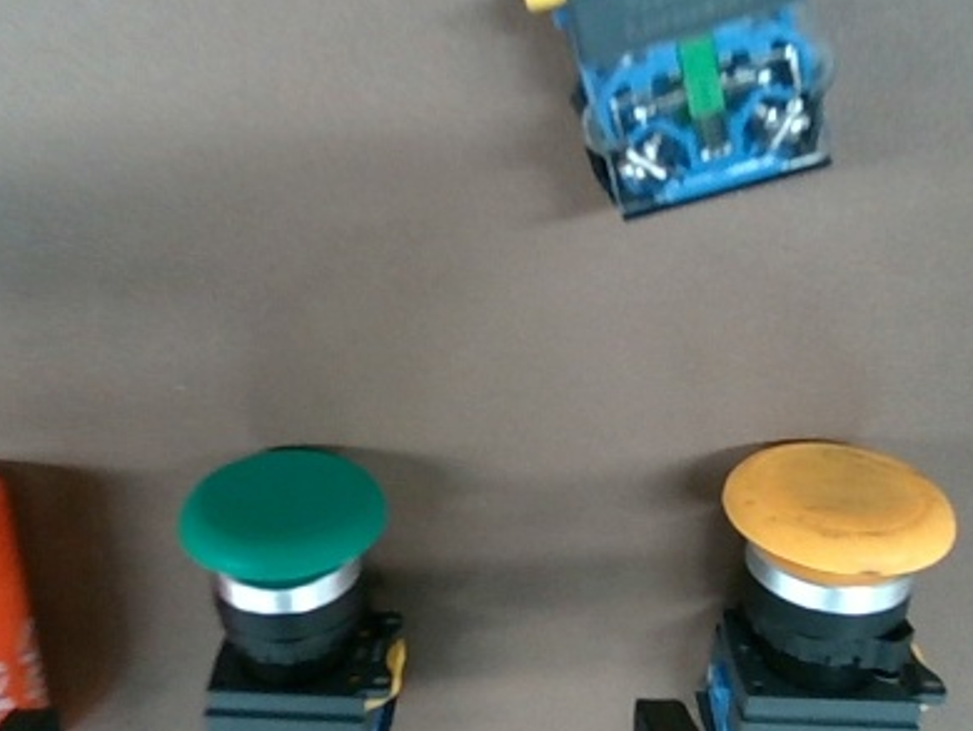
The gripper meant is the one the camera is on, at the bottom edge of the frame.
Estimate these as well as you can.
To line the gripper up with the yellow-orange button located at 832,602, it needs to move 8.3 cm to the right.
